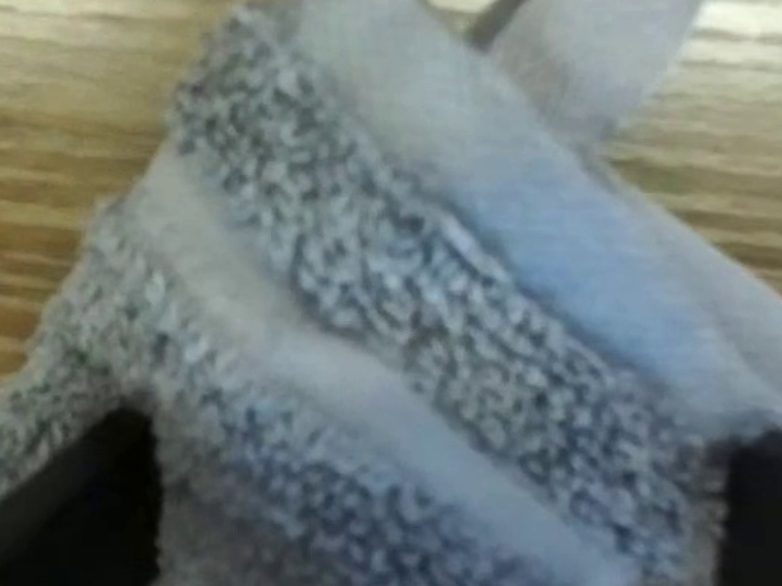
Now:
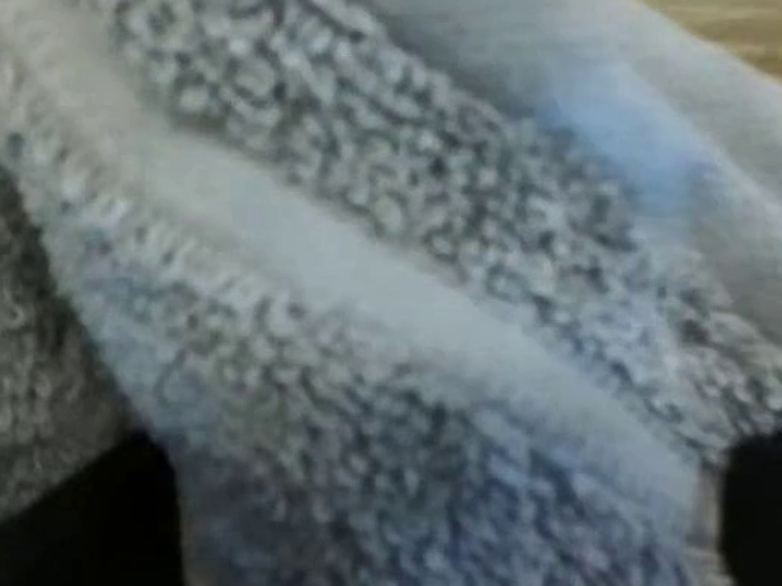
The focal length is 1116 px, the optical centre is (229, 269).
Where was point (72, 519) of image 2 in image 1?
on the gripper
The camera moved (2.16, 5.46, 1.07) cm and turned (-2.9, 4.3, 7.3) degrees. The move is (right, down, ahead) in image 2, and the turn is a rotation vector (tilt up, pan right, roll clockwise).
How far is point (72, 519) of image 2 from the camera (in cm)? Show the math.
In image 1: it moves with the camera, so can't triangulate
Depth ≈ 11.3 cm
